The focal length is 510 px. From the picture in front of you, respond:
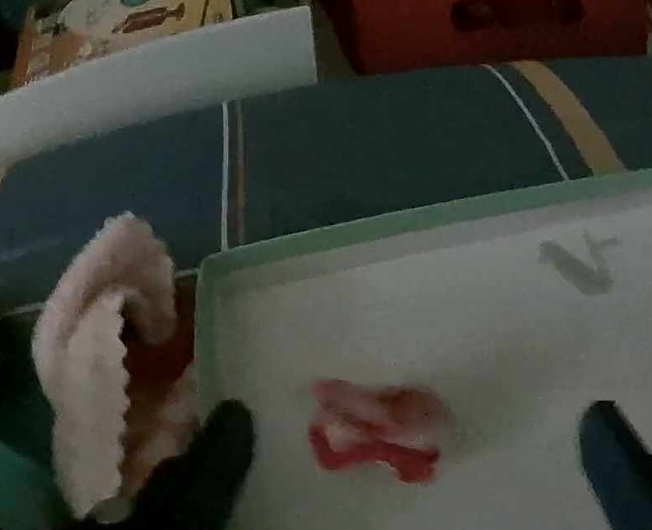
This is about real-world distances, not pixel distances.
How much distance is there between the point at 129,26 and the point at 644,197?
444 mm

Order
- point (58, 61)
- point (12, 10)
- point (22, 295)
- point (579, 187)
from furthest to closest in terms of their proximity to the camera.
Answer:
point (12, 10) → point (58, 61) → point (22, 295) → point (579, 187)

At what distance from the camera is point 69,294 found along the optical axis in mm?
199

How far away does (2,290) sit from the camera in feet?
0.913

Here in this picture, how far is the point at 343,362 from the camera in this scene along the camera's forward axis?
0.740ft

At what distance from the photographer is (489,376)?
0.213 meters

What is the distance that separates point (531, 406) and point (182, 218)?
21.4 centimetres

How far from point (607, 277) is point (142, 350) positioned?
229 millimetres

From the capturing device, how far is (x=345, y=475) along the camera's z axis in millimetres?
196

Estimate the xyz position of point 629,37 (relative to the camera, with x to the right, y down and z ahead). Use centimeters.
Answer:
(32.6, -25.8, 45.5)

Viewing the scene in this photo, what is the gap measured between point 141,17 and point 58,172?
18.0 cm

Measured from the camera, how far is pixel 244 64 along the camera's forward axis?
38.5cm

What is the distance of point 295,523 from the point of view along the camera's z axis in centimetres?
18.6

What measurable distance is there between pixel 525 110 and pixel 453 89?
0.178 feet

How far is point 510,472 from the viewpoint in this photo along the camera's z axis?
0.614 feet

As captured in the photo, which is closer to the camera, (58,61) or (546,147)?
(546,147)

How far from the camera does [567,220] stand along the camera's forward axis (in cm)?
25.4

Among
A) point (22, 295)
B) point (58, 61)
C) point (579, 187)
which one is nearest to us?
point (579, 187)

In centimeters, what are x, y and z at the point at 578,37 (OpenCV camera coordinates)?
(25.4, -24.2, 45.0)

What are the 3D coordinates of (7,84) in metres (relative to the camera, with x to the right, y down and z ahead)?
(-0.327, -0.176, 0.420)

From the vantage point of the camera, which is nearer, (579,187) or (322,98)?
(579,187)

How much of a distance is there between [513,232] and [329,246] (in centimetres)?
9.7

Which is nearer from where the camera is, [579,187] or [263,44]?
[579,187]
